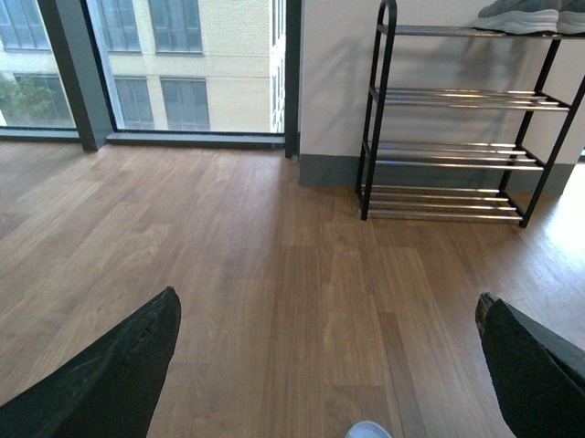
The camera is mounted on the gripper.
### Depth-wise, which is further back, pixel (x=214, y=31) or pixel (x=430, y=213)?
pixel (x=214, y=31)

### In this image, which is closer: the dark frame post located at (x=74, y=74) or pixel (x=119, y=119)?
dark frame post located at (x=74, y=74)

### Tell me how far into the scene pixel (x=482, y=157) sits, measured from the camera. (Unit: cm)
117.3

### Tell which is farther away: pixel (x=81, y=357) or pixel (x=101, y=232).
pixel (x=101, y=232)

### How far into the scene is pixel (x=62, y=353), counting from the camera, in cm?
66.8

